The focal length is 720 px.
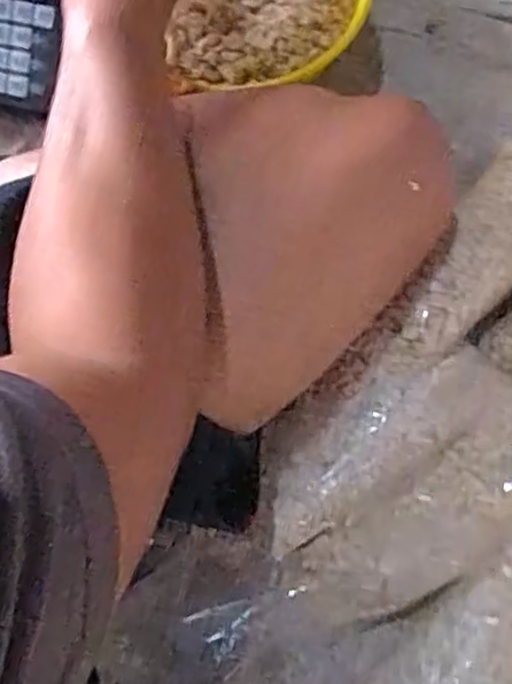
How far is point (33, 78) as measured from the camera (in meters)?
0.56

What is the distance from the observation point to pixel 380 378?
507mm

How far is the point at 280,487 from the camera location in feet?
1.67

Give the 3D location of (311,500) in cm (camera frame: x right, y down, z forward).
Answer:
(4.0, 10.4, 50.4)

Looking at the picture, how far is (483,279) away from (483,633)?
0.23 meters

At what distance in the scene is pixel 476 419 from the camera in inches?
19.24

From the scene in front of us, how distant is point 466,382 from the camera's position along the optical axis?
19.94 inches

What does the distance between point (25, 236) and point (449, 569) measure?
0.34m

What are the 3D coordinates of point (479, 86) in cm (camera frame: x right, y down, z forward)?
(19.0, -21.7, 57.9)

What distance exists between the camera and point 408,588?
1.622 ft

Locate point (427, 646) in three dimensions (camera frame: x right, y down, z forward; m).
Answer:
(0.111, 0.189, 0.475)

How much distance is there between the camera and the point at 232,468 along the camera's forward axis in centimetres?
52.7

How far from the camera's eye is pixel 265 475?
1.694ft

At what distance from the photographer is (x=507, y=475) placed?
1.539 feet
